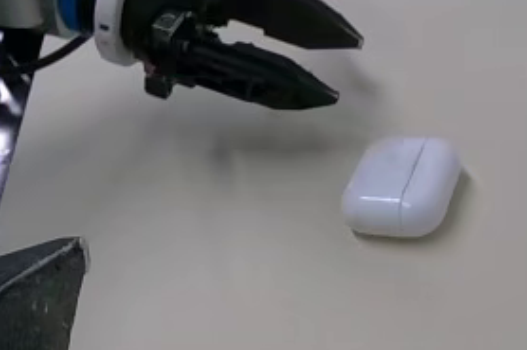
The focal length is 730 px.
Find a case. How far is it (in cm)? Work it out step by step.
Pixel: (400, 190)
Edges: (349, 183), (454, 191)
Span in the image = √((454 - 349)² + (191 - 183)²) = 105 px
Physical span ≈ 4.6 cm
Depth = focal length × physical span / span in the image = 730 × 4.6 / 105 = 32.0 cm
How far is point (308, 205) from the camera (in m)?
0.350
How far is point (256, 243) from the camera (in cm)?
34.3
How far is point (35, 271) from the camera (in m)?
0.084
